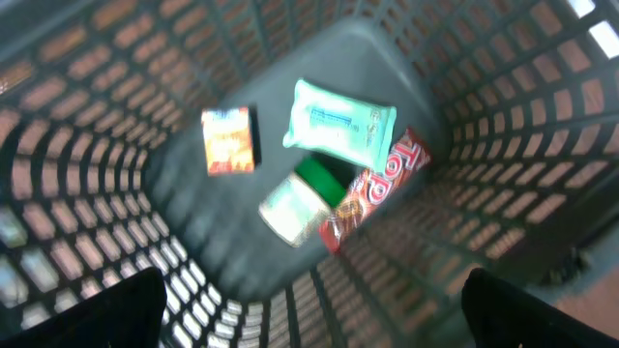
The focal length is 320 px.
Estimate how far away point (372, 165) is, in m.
0.382
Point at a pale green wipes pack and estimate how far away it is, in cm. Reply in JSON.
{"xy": [338, 120], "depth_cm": 37.6}
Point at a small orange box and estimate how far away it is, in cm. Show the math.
Location: (229, 140)
Endpoints: (228, 109), (234, 173)
Apparent span = sqrt((234 - 228)^2 + (173 - 109)^2) = 64 px
Actual span ≈ 7.6 cm
Distance = focal length * actual span / apparent span = 320 * 7.6 / 64 = 38.0 cm
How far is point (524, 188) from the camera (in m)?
0.248
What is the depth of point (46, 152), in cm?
24.0
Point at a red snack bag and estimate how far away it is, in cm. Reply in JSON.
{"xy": [377, 188], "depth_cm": 38.4}
